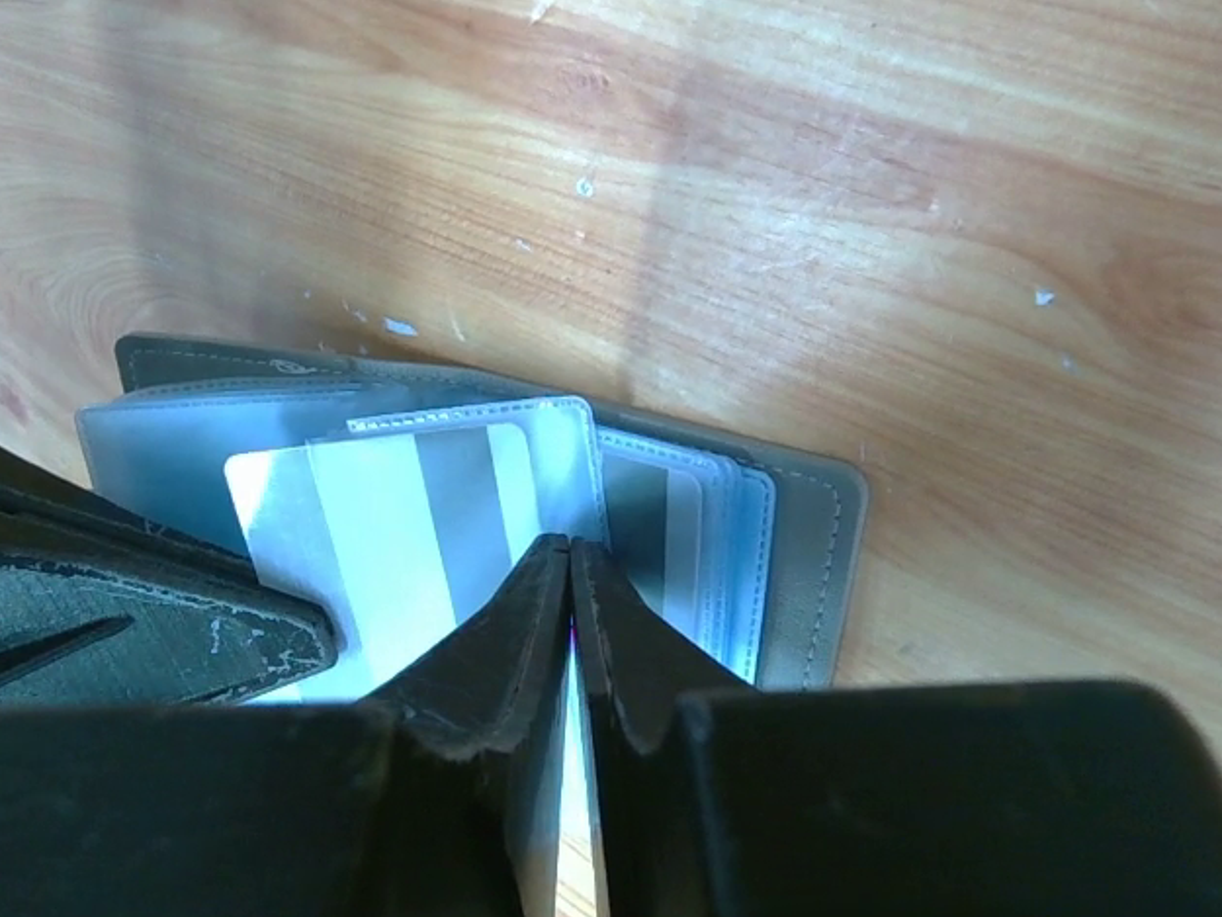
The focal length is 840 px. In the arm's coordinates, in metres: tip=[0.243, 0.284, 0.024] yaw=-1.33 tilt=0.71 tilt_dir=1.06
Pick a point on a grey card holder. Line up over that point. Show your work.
Grey card holder: at (820, 481)
Going straight down, the gripper lands at: (595, 524)
Error right in the image ≈ 0.042 m
Error up in the image ≈ 0.020 m
Image right, in the arm's axes = (cos(yaw), sin(yaw)) = (cos(-1.33), sin(-1.33)) = (0.238, -0.971)
Image up, in the arm's axes = (-sin(yaw), cos(yaw)) = (0.971, 0.238)
Move = error right * image right + error up * image up = 0.042 * (0.238, -0.971) + 0.020 * (0.971, 0.238) = (0.029, -0.036) m
Target = tip + move = (0.243, 0.284) + (0.029, -0.036) = (0.272, 0.248) m
Length of the move = sqrt(0.029^2 + (-0.036)^2) = 0.046 m
Lined up before moving (within 0.02 m)? 0.046 >= 0.02, so no
